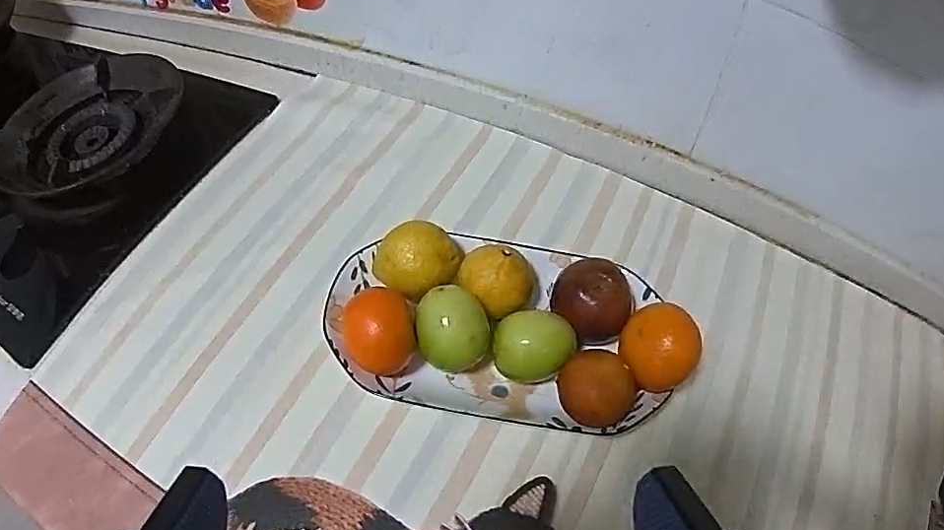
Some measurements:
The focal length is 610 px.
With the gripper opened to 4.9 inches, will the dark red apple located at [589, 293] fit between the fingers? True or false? true
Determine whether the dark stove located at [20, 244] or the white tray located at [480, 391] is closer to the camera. white tray
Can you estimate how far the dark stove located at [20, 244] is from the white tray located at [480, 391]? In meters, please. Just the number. 0.501
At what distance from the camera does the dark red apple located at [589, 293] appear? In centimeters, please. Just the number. 43.5
